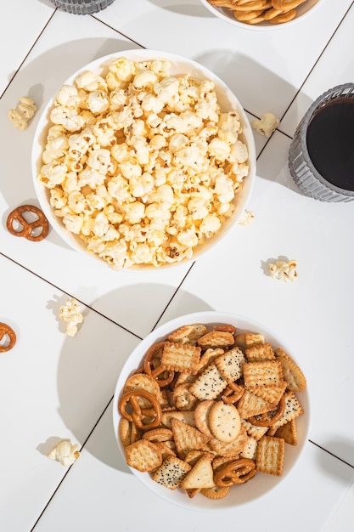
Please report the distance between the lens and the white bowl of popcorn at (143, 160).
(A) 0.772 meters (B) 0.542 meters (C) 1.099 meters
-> (A) 0.772 meters
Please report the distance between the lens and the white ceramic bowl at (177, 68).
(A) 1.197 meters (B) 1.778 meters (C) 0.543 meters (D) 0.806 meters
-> (D) 0.806 meters
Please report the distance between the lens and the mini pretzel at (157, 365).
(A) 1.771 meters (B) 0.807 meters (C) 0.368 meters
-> (B) 0.807 meters
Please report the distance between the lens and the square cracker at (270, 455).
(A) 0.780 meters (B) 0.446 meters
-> (A) 0.780 meters
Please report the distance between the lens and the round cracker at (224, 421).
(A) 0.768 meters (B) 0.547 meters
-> (A) 0.768 meters
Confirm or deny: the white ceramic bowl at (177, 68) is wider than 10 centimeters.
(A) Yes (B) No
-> (A) Yes
